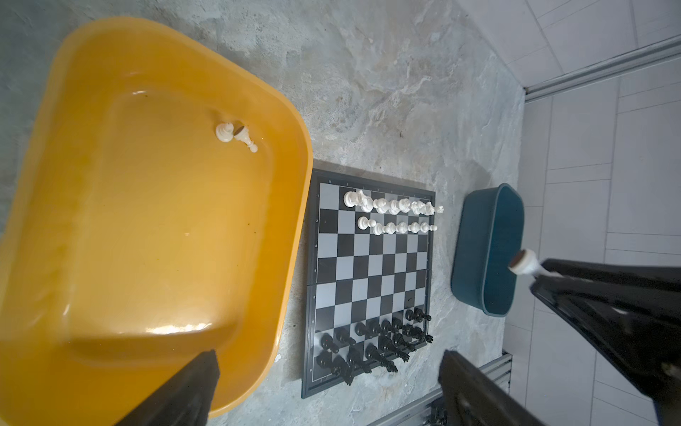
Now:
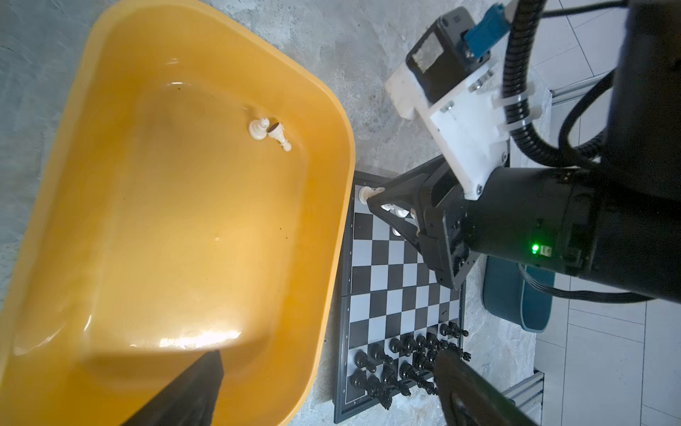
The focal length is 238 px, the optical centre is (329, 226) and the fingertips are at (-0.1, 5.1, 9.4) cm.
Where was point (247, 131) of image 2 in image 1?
[214, 134]
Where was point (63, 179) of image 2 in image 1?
[36, 186]
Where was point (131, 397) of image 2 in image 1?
[108, 375]
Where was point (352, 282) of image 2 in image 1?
[318, 272]
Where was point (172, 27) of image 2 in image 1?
[133, 45]
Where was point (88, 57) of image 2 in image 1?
[54, 78]
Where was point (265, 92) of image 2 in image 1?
[229, 99]
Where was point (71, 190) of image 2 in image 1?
[45, 195]
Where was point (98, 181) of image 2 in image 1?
[70, 184]
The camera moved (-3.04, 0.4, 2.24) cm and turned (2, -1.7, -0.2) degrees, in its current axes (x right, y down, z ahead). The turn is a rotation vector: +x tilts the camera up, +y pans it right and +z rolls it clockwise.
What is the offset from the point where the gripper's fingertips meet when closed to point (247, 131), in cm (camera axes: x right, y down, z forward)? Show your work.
Same point in image 1: (214, 134)
Lens distortion: small
With the camera's turn undone = (214, 134) rotated by (-2, 1.7, 0.2) degrees = (224, 144)
Disparity in x = 224 − 247 = -23 px
Pixels from centre = 224 − 329 = -105 px
Depth = (focal length × move right − pixels from centre × move ahead) ÷ disparity = (238 × (-3.04) − (-105) × 2.24) ÷ (-23) = (-723.52 − (-235.2)) ÷ (-23) = -488.32 ÷ (-23) = 21.2 cm
Right of the camera ≈ -7.3 cm
Down from the camera ≈ -8.0 cm
Offset = (right, down, depth) − fingertips = (-7.3, -8.0, 21.2) − (-0.1, 5.1, 9.4) = (-7.2, -13.1, 11.8) cm
If I closed now, would that point be between the fingertips? no
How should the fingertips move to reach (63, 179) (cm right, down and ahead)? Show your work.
Same point in image 1: (36, 186)
Lens distortion: small
With the camera's turn undone = (36, 186) rotated by (-2, 1.7, 0.2) degrees = (55, 195)
Disparity in y = 195 − 179 = 16 px
Pixels from centre = 195 − 226 = -31 px
Depth = (focal length × move down − pixels from centre × move ahead) ÷ disparity = (238 × 0.4 − (-31) × 2.24) ÷ 16 = (95.2 − (-69.44)) ÷ 16 = 164.64 ÷ 16 = 10.3 cm
Right of the camera = (x − centre x) × depth ÷ focal length = (63 − 329) × 10.3 ÷ 238 = -11.5 cm
Down from the camera = (y − centre y) × depth ÷ focal length = (179 − 226) × 10.3 ÷ 238 = -2.0 cm
Offset = (right, down, depth) − fingertips = (-11.5, -2.0, 10.3) − (-0.1, 5.1, 9.4) = (-11.4, -7.1, 0.9) cm
If I closed now, would that point be between the fingertips? no
